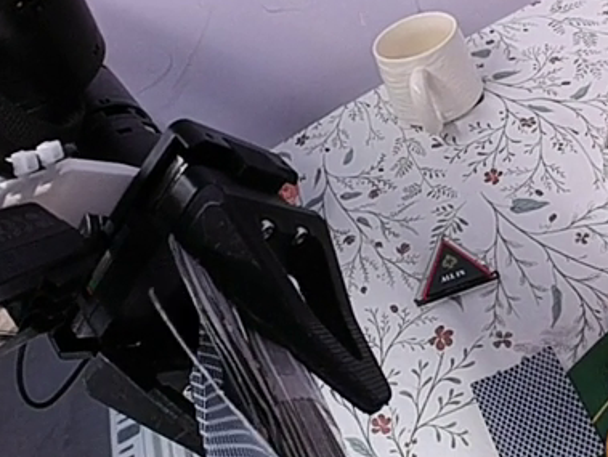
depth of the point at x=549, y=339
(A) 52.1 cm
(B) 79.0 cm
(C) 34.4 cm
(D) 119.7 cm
C
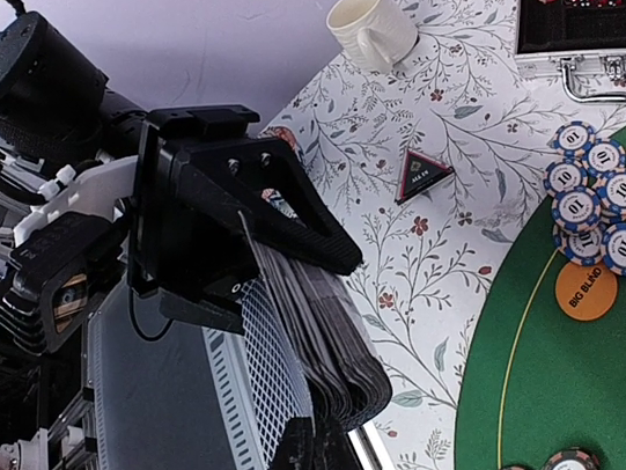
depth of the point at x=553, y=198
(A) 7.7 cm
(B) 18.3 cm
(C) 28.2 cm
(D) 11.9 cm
C
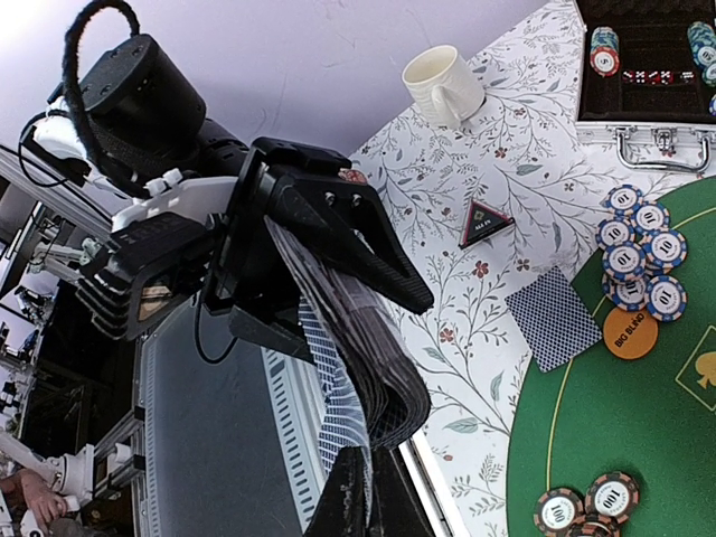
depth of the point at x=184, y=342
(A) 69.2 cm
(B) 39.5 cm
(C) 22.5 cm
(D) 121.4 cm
A
